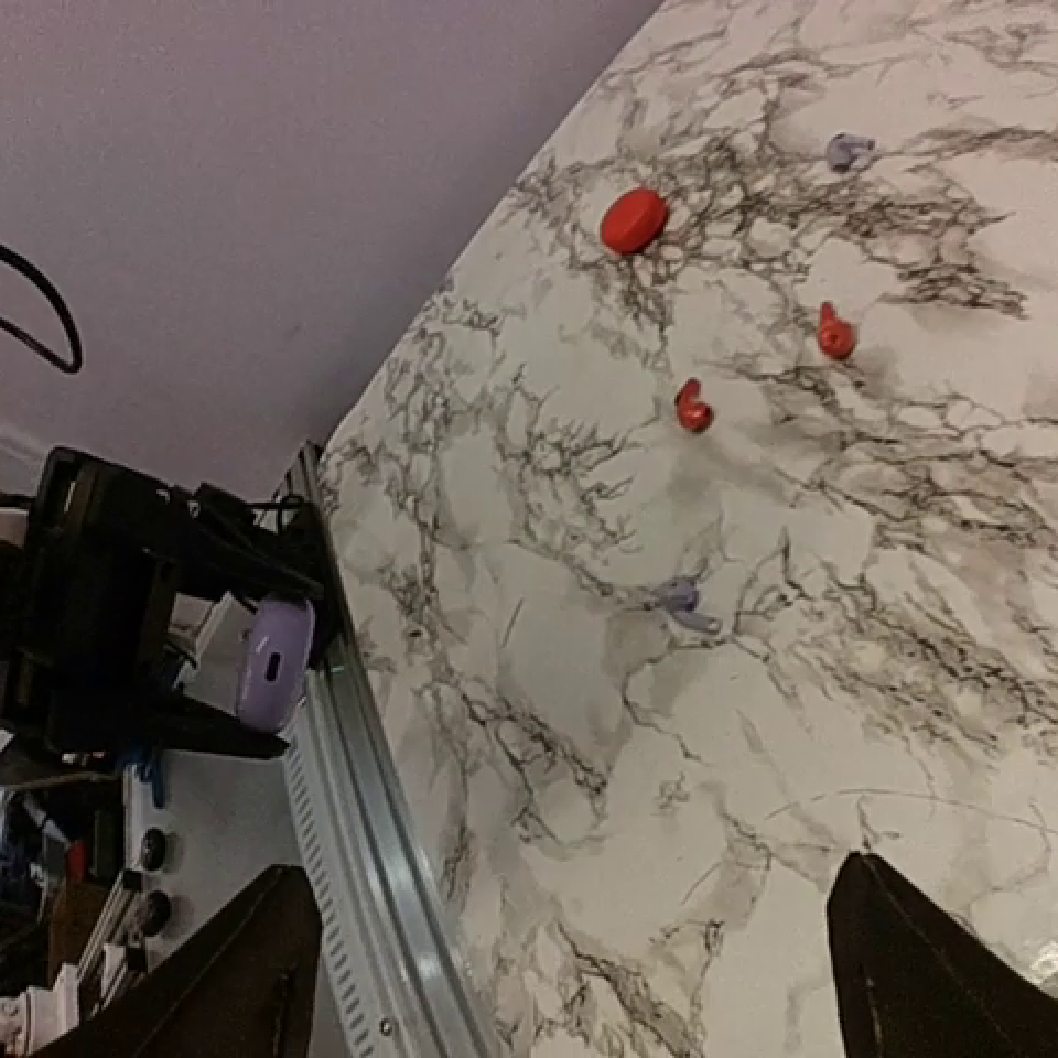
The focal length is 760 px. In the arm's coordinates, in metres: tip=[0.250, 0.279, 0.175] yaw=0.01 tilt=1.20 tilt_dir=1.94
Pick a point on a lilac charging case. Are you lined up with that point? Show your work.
Lilac charging case: at (283, 633)
Spot straight below the gripper: (944, 913)
Offset right in the image ≈ -0.133 m
Offset up in the image ≈ 0.091 m
Image right, in the arm's axes = (cos(yaw), sin(yaw)) = (cos(0.01), sin(0.01)) = (1.000, 0.010)
Image up, in the arm's axes = (-sin(yaw), cos(yaw)) = (-0.010, 1.000)
Move = offset right * image right + offset up * image up = -0.133 * (1.000, 0.010) + 0.091 * (-0.010, 1.000) = (-0.134, 0.090) m
Goal = tip + move = (0.250, 0.279) + (-0.134, 0.090) = (0.116, 0.369) m
Length of the move = sqrt((-0.134)^2 + 0.090^2) = 0.161 m
Lined up (within 0.02 m)? 0.161 >= 0.02, so no
